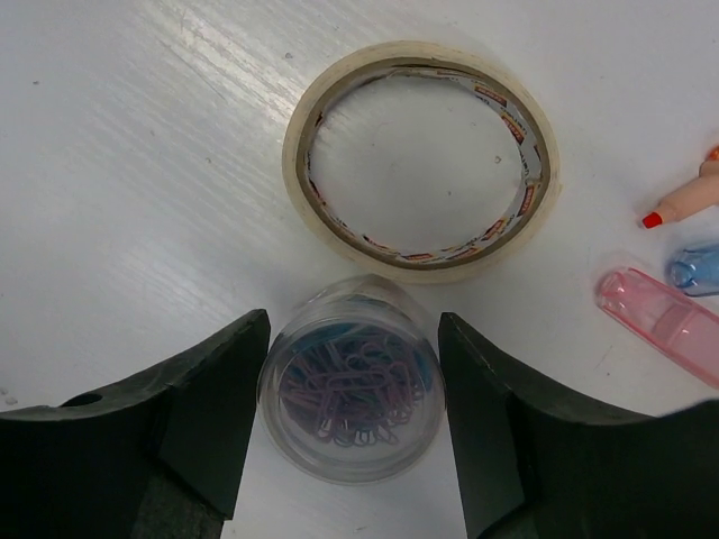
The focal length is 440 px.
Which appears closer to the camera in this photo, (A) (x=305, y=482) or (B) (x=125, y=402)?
(B) (x=125, y=402)

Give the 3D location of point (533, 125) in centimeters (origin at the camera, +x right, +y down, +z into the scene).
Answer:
(6.0, -5.1, 16.0)

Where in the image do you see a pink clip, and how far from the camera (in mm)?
(663, 323), 181 mm

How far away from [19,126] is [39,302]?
2.63 inches

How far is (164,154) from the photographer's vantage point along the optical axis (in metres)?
0.163

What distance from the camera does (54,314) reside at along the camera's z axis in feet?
0.571

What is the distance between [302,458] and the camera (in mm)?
138

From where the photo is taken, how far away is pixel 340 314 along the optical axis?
13.3 cm

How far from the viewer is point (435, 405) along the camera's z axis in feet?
0.457

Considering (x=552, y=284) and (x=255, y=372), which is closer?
(x=255, y=372)

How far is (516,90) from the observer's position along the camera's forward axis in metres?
0.164

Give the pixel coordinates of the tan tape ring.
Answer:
[418,161]

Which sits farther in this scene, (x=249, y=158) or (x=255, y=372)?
(x=249, y=158)

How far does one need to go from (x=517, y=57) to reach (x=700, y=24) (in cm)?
7.1

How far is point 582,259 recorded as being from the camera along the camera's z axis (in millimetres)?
184

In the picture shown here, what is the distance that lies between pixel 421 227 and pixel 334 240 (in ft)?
0.119

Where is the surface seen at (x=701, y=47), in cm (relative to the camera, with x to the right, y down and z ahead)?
(12.8, -8.4, 16.8)

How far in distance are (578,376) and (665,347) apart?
0.037m

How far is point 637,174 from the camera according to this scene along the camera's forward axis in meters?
0.177
